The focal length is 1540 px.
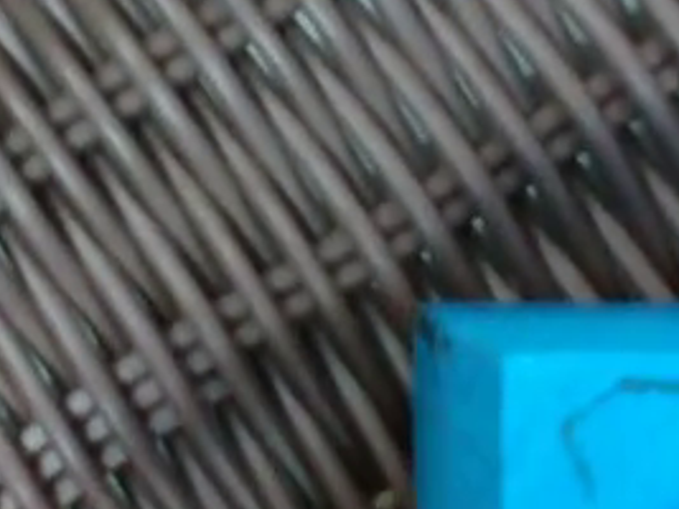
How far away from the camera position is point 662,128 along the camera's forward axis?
0.144 metres

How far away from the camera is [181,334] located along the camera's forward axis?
0.469 feet

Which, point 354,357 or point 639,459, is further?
point 354,357

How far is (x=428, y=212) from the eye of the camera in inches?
5.62

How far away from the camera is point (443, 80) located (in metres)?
0.145

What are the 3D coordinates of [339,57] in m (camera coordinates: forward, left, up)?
(0.143, 0.000, 0.018)

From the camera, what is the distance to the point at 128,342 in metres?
0.144

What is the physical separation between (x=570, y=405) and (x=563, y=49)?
5.1cm

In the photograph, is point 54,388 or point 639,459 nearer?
point 639,459

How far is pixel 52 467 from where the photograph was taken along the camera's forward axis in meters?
0.143

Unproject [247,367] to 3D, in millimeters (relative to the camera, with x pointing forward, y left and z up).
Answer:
(143, 8, -11)

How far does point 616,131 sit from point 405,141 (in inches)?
0.75

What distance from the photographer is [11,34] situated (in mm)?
142

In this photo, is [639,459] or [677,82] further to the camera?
[677,82]

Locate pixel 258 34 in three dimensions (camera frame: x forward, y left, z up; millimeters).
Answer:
(143, 7, 20)

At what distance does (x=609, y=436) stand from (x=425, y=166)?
1.85 inches

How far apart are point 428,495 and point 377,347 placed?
19 mm

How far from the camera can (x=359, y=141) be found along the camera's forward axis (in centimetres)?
14.3

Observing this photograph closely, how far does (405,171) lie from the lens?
0.143 metres
